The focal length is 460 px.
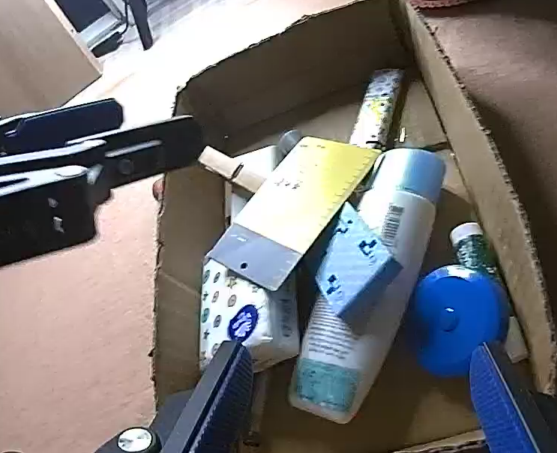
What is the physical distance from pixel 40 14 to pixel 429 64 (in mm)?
495

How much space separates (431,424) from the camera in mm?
190

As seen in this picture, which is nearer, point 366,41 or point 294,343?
point 294,343

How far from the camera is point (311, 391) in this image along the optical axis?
0.641 feet

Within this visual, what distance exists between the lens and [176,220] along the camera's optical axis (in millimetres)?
264

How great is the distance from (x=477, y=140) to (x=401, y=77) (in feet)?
0.373

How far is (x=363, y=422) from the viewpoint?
0.205 m

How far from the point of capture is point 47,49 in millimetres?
522

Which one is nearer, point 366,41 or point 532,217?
point 532,217

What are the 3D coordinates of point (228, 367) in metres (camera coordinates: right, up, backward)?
(-0.012, -0.032, -0.102)

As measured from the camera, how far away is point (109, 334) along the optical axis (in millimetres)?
323

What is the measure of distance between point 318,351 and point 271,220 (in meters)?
0.074

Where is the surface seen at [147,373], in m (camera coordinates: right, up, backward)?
(-0.090, -0.096, -0.288)

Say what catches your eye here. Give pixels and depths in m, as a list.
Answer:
- open cardboard box (496, 191): 0.182 m
- patterned tissue pack (244, 316): 0.214 m
- blue block (357, 270): 0.199 m
- blue round lid (456, 319): 0.181 m

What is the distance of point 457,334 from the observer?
0.586ft

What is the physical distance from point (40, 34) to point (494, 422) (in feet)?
2.050

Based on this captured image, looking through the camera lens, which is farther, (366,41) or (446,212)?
(366,41)

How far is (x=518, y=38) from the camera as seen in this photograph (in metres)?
0.278
